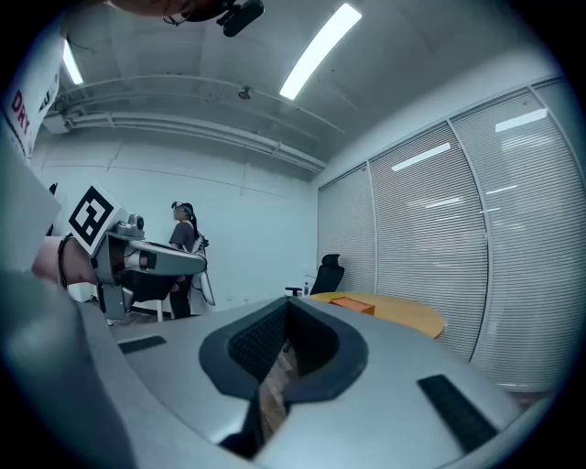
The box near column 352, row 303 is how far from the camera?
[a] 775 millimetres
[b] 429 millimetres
a

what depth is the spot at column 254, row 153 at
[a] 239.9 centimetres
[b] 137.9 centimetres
a

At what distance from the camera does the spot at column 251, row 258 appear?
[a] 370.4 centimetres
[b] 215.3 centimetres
b

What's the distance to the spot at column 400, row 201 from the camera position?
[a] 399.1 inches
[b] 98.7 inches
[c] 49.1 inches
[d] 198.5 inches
c

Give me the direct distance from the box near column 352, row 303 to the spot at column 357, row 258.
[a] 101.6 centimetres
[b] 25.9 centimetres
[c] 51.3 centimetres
a

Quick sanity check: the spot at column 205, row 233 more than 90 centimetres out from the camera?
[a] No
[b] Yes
b

